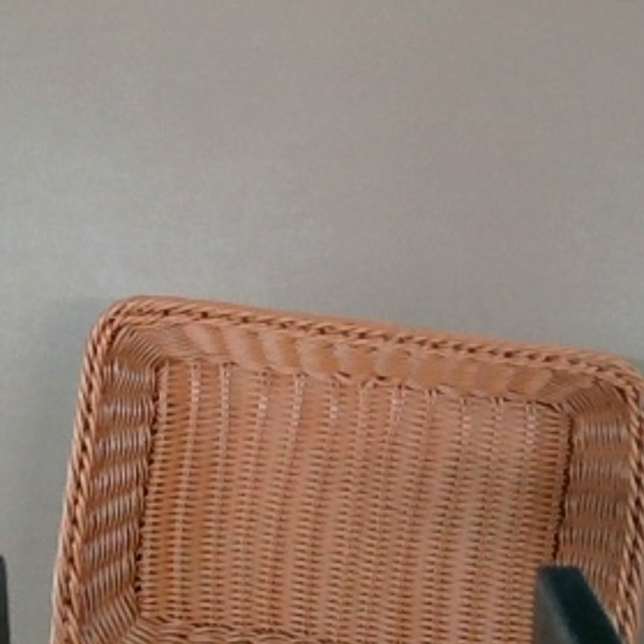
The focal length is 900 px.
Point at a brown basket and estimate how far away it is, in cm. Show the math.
Location: (317, 508)
Opposite edges: (67, 490), (643, 570)
Apparent span = √((643 − 67)² + (570 − 490)²) = 582 px
Physical span ≈ 34.4 cm
Distance from the camera = focal length × physical span / apparent span = 900 × 34.4 / 582 = 53.2 cm
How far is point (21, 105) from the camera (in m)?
0.614
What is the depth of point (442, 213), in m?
0.603
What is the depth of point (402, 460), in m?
0.587
